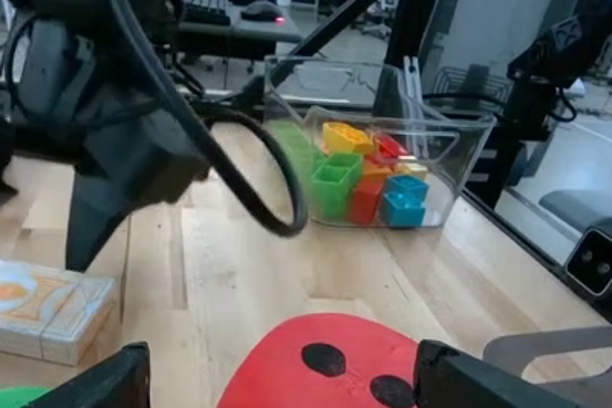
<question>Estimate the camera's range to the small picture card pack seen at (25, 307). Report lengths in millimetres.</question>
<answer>298 mm</answer>
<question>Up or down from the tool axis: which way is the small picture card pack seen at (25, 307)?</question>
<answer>down</answer>
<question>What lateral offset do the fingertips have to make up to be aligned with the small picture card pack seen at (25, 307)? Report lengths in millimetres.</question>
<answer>142 mm left</answer>
